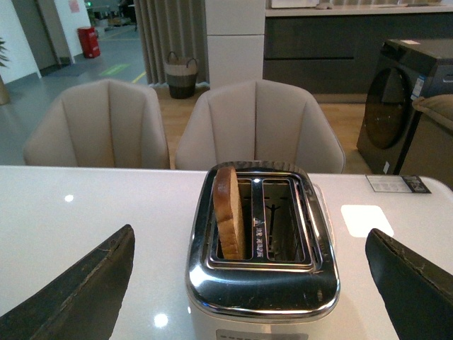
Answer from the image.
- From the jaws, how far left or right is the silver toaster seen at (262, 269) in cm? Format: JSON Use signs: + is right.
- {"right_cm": 2.7}
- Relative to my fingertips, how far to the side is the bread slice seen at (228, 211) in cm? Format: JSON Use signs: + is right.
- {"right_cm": -0.6}
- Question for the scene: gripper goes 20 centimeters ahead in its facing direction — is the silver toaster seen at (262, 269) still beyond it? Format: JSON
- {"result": false}
